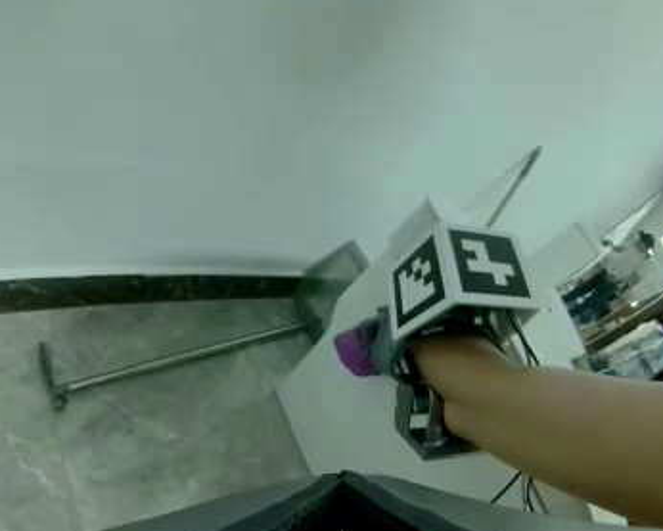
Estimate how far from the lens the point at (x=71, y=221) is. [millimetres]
378 millimetres, roughly.
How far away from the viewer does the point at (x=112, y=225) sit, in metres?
I'd say 0.428 metres.
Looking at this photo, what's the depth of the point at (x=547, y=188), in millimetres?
Approximately 1105 millimetres.
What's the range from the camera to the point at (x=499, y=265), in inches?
7.2 inches.
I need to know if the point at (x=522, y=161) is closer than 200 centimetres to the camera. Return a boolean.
True
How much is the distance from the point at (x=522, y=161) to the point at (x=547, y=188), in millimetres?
About 390 millimetres, straight-line.
